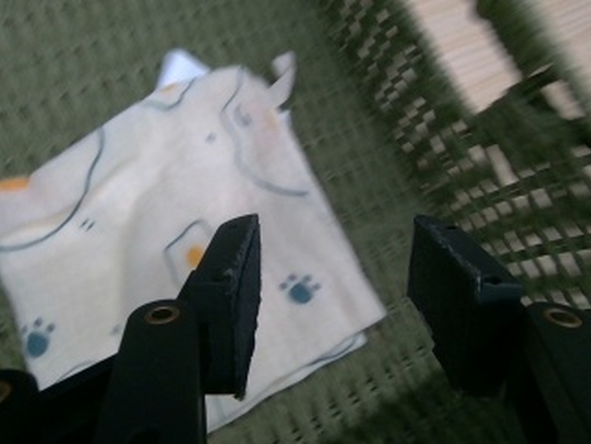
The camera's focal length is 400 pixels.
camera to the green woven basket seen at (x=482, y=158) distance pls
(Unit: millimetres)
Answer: ~170 millimetres.
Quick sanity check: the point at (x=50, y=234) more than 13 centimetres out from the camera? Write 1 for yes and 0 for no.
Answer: 1
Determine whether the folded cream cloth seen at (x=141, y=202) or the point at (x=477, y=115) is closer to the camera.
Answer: The point at (x=477, y=115).
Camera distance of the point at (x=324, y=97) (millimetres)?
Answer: ~233 millimetres.
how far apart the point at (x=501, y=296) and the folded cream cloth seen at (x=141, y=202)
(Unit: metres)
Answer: ~0.161 metres.
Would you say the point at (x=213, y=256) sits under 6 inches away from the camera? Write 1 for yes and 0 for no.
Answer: 1
